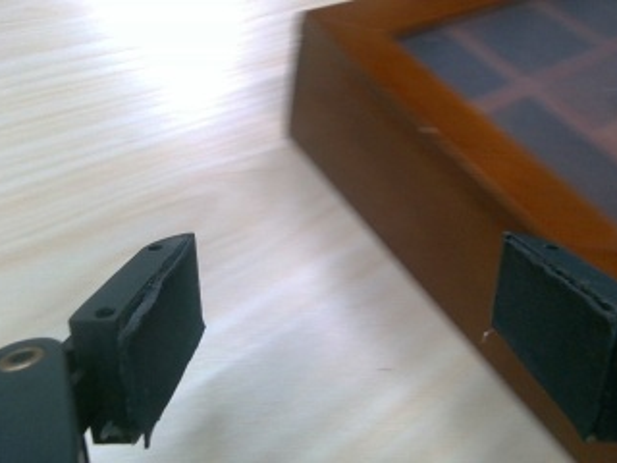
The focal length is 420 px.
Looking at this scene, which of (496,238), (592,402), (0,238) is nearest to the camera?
(592,402)

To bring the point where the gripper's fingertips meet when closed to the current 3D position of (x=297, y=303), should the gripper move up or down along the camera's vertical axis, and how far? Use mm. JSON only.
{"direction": "down", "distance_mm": 20}

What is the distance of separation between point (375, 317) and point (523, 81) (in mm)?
109

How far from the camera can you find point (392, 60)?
0.152m

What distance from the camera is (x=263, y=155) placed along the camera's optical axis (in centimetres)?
19.3

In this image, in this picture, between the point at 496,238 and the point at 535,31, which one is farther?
the point at 535,31

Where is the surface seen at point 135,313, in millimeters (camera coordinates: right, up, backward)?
(-28, -13, -66)

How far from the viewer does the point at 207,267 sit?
0.157 metres

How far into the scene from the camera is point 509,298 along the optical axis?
0.285ft

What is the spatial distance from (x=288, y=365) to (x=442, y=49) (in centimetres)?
13.5

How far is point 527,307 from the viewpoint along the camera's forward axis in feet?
0.266

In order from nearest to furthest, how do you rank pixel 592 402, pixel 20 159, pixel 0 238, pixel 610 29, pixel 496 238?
pixel 592 402
pixel 496 238
pixel 0 238
pixel 20 159
pixel 610 29

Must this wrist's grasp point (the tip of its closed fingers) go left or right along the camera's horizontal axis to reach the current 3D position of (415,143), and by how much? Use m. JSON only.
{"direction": "right", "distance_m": 0.026}

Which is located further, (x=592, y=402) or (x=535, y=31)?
(x=535, y=31)

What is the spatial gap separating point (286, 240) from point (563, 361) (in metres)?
0.112

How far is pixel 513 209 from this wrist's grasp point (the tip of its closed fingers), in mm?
52

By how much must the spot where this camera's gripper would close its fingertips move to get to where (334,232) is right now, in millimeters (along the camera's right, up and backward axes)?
(1, 6, -61)

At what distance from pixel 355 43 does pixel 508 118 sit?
62 mm

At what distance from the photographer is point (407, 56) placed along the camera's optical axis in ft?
0.510

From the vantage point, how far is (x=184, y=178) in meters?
0.179

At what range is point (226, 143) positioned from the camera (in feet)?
0.637

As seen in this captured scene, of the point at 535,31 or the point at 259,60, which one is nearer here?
the point at 535,31

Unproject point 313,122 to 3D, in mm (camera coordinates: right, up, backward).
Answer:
(2, 47, -180)

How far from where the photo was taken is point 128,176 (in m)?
0.175

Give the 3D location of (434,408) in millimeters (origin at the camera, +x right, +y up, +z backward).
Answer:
(42, -59, -139)

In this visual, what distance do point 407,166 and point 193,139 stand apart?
0.332ft

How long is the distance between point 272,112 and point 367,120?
0.072m
